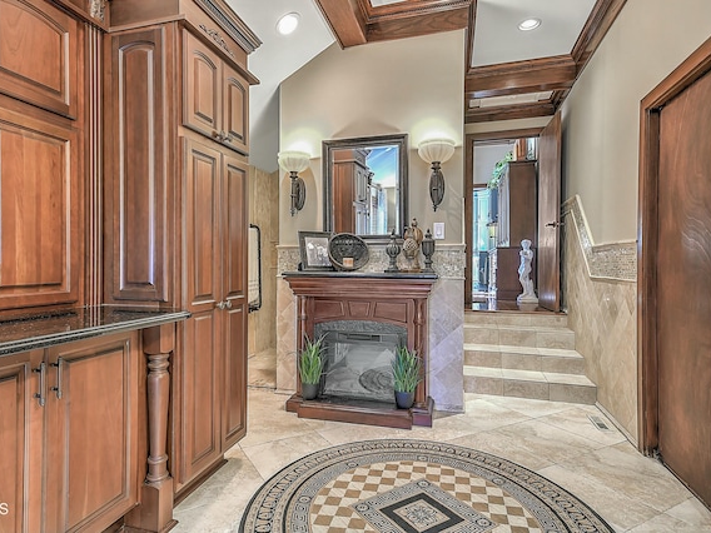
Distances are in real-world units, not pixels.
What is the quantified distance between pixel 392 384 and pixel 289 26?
107 inches

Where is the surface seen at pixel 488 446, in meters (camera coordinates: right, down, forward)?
(0.82, 1.11, 2.56)

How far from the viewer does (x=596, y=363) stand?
3.31m

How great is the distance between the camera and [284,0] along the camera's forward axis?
2.64 meters

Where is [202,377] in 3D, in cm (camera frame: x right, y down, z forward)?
(-72, 52, 192)

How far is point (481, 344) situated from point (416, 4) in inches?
116

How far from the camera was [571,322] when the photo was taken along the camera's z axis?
4022 millimetres

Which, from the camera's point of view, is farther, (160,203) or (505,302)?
(505,302)

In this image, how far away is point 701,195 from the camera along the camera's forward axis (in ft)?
6.67

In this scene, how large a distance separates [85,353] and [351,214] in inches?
92.1

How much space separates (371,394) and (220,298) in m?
1.60

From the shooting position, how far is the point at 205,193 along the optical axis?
1.92 m

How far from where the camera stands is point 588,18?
330cm

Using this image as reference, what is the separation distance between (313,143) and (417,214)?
3.55ft

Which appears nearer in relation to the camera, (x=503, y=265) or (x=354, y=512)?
(x=354, y=512)

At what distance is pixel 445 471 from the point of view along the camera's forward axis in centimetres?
223

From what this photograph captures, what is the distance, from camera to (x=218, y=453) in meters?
2.06

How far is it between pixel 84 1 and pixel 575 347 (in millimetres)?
4260

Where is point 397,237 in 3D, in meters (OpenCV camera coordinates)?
(0.33, -0.24, 3.30)

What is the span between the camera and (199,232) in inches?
73.6

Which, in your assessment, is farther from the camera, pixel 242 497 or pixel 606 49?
pixel 606 49

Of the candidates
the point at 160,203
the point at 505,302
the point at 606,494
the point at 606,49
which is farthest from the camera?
the point at 505,302

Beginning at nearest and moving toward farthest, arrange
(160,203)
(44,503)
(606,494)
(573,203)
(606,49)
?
1. (44,503)
2. (160,203)
3. (606,494)
4. (606,49)
5. (573,203)
